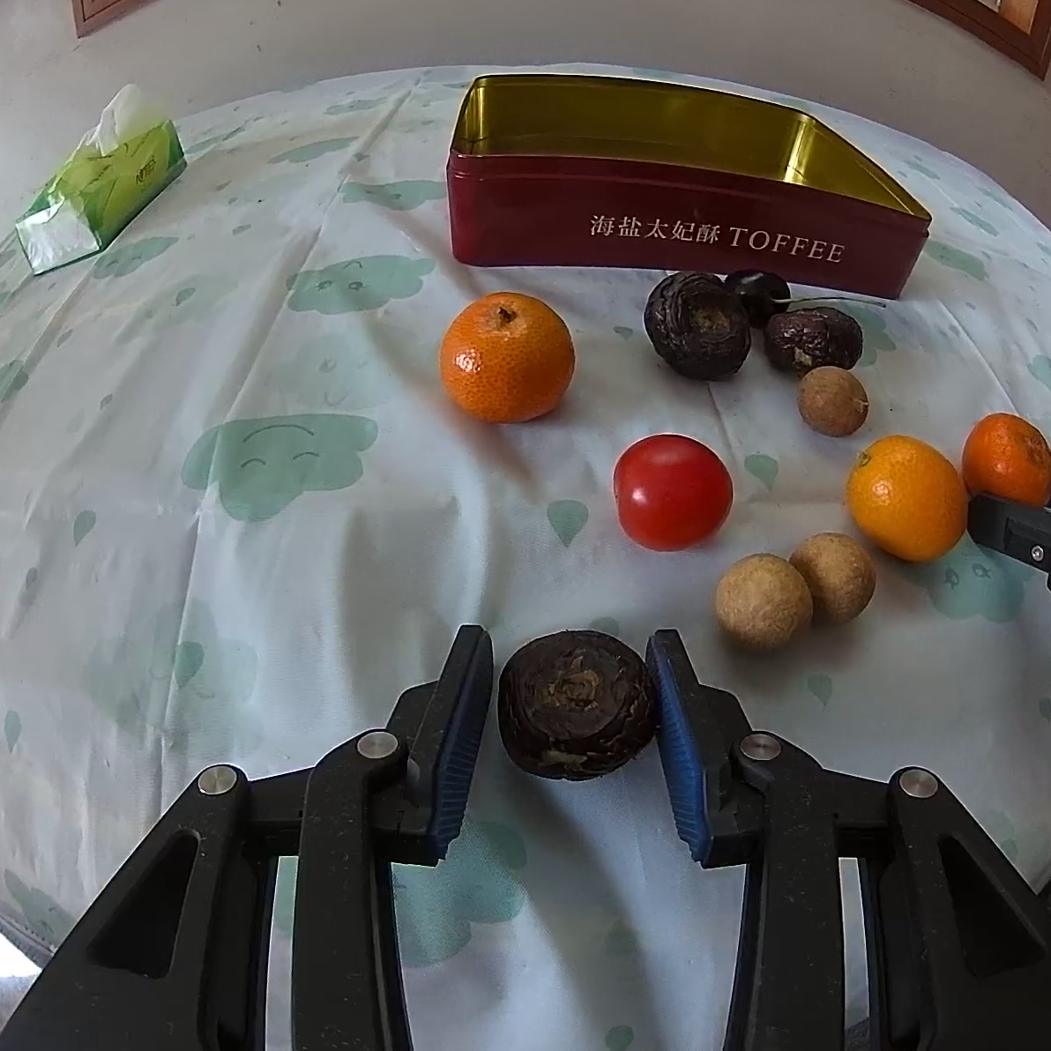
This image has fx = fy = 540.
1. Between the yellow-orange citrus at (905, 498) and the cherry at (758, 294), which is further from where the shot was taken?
cherry
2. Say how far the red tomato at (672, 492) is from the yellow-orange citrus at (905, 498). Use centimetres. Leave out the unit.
6.9
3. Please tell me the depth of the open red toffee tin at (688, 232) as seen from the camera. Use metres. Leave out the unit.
0.205
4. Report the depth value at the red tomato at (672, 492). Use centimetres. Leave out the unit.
13.0
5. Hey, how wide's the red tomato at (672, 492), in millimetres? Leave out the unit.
31
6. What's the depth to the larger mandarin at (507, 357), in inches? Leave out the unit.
5.7
